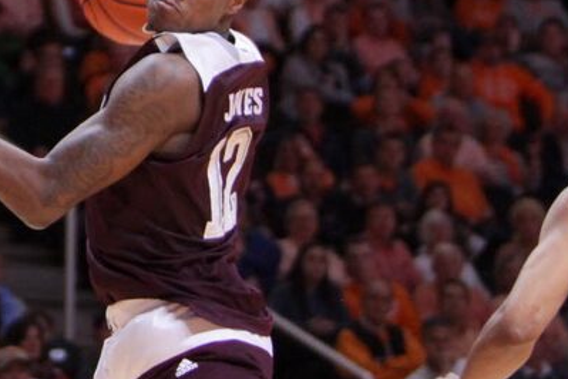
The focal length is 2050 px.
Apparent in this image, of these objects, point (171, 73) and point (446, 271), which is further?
point (446, 271)

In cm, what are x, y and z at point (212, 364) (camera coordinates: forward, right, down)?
(490, -17, 42)

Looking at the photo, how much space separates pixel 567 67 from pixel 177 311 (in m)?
11.1

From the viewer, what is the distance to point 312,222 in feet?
41.2

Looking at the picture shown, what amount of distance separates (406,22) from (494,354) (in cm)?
1110

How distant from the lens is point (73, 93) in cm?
1296

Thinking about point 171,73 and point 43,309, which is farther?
point 43,309

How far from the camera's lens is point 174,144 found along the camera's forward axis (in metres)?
4.97

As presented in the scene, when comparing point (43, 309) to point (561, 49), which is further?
point (561, 49)

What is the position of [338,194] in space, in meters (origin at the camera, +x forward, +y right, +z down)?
(13.15, 0.35, 0.03)

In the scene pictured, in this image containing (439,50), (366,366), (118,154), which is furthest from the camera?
(439,50)

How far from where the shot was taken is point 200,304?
196 inches

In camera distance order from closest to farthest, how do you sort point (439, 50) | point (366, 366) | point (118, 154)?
point (118, 154)
point (366, 366)
point (439, 50)

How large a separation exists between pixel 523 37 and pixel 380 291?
4471 millimetres

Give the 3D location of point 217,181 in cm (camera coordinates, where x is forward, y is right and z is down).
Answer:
(505, -16, -2)

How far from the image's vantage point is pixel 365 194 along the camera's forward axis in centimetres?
1330

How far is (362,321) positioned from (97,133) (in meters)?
7.54

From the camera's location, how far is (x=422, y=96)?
48.6 ft

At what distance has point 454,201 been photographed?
45.5ft

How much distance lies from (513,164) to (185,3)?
30.9ft

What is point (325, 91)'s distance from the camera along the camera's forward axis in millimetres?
14307

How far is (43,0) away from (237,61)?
8.99 meters

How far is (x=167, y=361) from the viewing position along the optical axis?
4.90 meters
